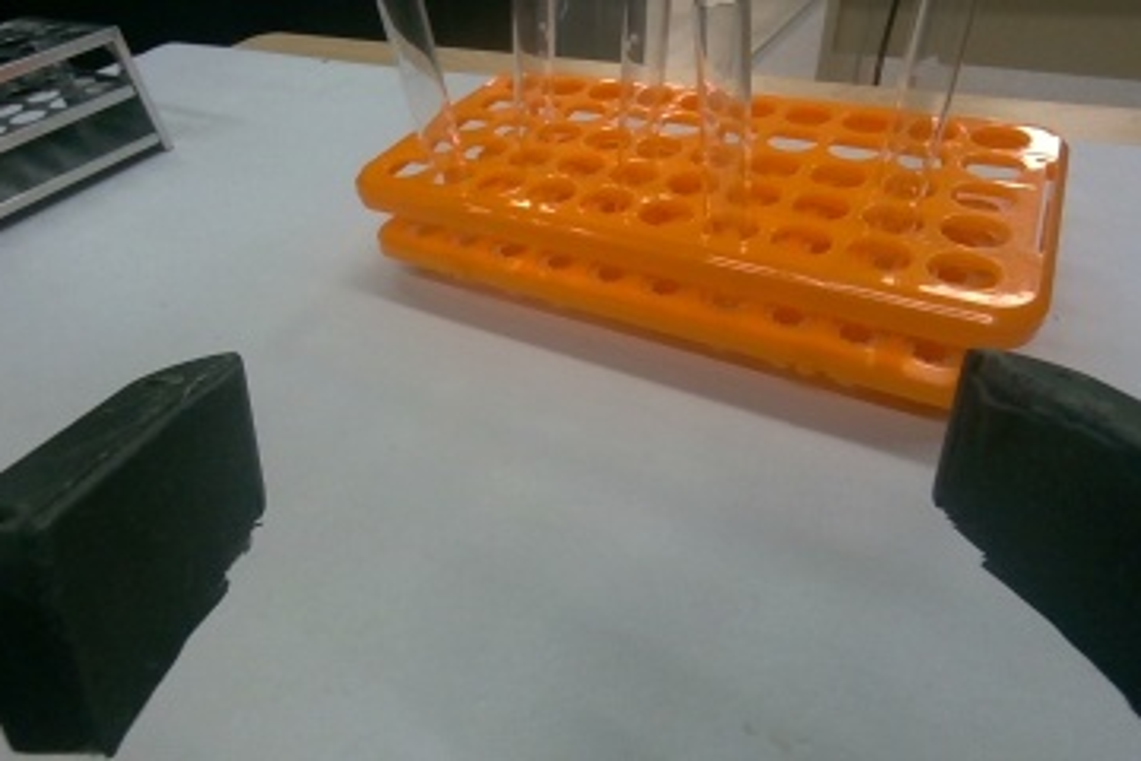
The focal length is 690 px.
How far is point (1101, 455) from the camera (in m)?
0.07
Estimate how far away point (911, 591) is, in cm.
17.6
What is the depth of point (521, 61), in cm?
24.7
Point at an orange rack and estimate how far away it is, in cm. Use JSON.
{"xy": [866, 271], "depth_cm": 20.1}
